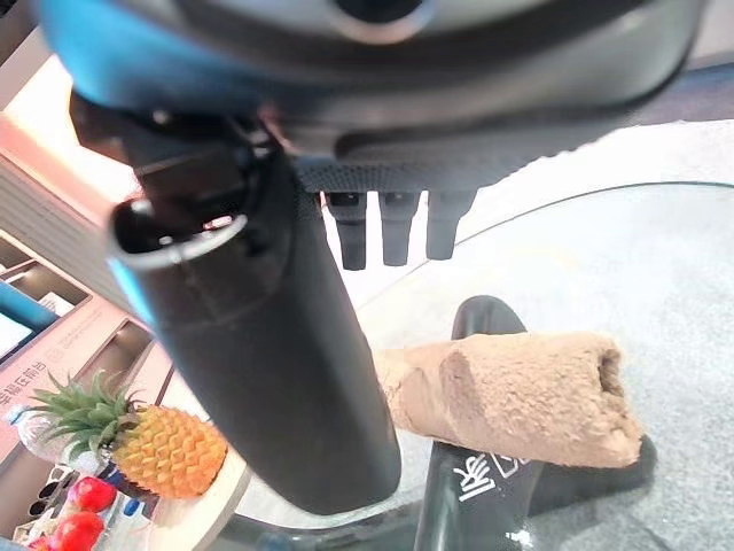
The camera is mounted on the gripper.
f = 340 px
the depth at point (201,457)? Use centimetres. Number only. 44
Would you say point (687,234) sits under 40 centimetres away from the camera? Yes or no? no
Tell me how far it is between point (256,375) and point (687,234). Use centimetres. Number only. 83
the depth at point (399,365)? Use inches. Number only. 12
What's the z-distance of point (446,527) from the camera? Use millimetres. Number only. 225
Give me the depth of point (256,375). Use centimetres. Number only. 7
